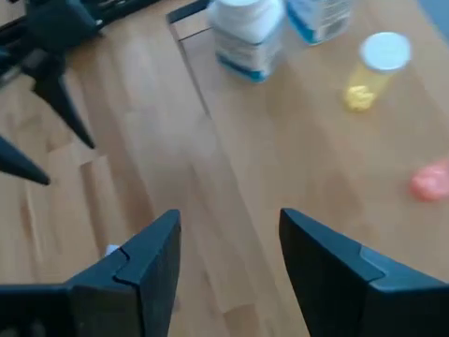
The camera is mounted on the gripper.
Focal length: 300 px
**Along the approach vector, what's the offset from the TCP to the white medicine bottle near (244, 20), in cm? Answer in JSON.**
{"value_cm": 12.2}

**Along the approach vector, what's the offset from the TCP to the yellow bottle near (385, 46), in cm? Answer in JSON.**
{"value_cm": 10.0}

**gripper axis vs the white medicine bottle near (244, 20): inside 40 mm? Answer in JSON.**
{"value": false}

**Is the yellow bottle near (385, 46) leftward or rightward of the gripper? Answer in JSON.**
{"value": "right"}

